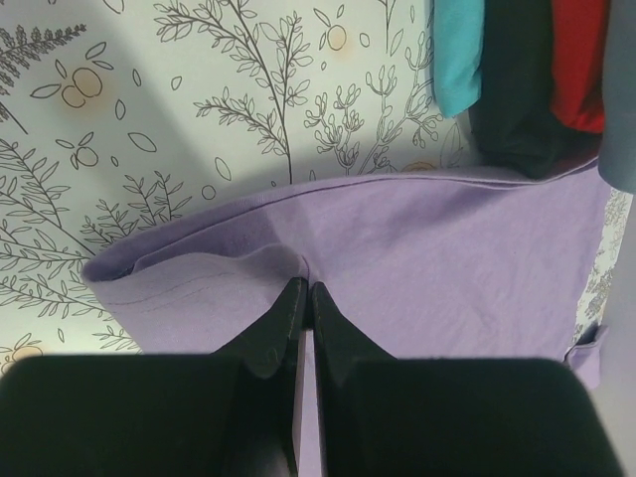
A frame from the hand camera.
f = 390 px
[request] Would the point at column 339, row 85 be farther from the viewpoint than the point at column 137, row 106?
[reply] Yes.
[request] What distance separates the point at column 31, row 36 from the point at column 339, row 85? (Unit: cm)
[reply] 10.9 cm.
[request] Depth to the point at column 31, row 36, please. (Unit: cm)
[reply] 11.2 cm.
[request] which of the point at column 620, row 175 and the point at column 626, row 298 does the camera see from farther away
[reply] The point at column 626, row 298.
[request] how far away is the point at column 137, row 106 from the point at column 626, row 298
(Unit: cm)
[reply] 56.7 cm.
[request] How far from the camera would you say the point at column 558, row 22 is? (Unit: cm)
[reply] 14.6 cm.
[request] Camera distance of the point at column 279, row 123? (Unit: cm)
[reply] 16.2 cm.
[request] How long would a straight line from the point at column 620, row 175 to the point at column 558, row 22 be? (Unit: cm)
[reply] 7.0 cm.
